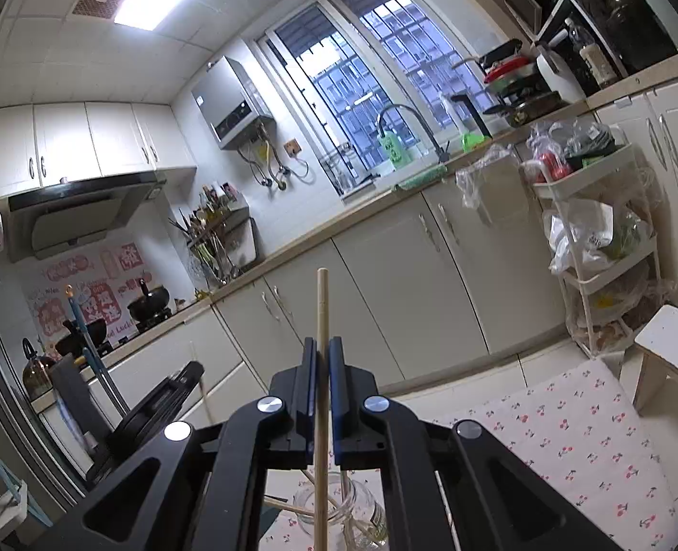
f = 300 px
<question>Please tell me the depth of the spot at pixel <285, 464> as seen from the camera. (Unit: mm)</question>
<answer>67 mm</answer>
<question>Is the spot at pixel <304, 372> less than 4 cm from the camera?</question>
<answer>Nope</answer>
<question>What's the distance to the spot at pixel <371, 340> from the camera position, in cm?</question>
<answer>118.9 cm</answer>
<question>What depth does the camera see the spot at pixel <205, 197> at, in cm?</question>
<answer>179.1 cm</answer>
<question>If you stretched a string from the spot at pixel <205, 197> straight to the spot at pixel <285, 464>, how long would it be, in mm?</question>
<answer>2017 mm</answer>
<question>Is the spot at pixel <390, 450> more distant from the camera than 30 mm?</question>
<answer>Yep</answer>
